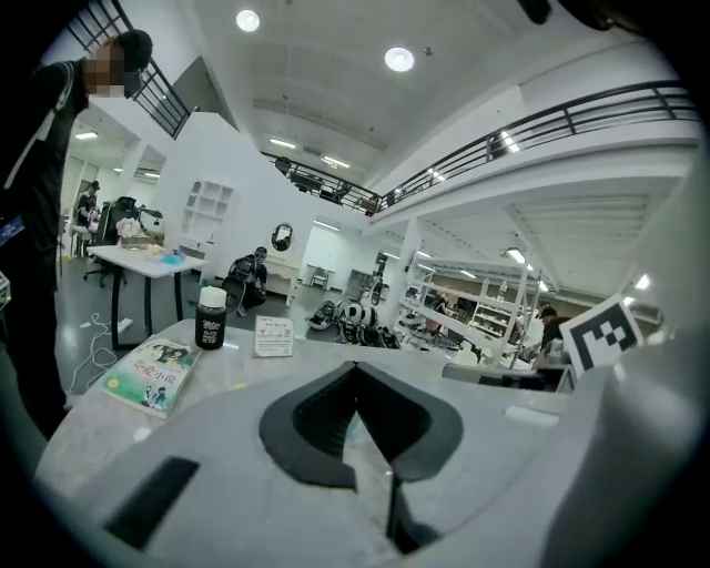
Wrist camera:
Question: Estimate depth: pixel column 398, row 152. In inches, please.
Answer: 191.8 in

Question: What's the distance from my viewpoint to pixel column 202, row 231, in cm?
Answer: 250.4 cm

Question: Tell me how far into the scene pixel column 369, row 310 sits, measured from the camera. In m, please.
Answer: 3.108 m

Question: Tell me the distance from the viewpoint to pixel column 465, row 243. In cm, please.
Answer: 409.3 cm

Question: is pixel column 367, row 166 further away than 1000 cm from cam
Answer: No

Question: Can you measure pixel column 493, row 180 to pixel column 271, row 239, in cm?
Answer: 376.4 cm

